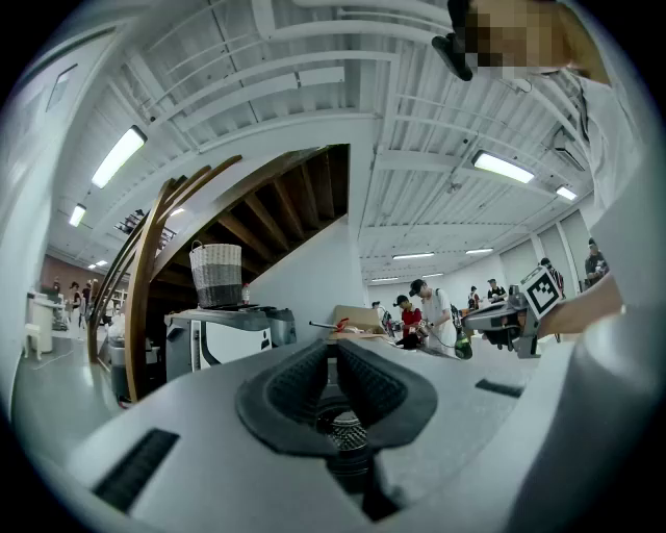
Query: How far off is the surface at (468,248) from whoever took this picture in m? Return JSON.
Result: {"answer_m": 4.42}
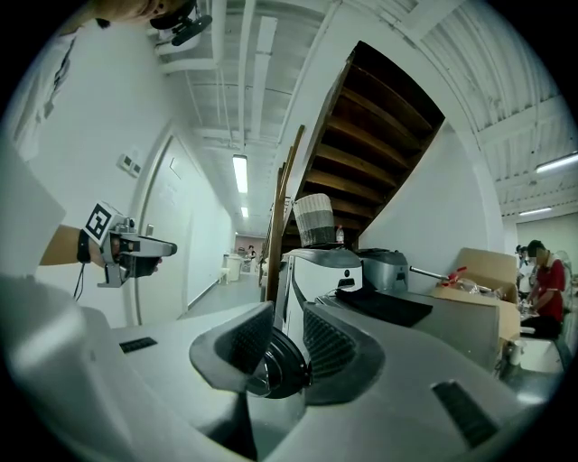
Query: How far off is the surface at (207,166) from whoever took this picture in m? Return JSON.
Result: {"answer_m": 1.94}
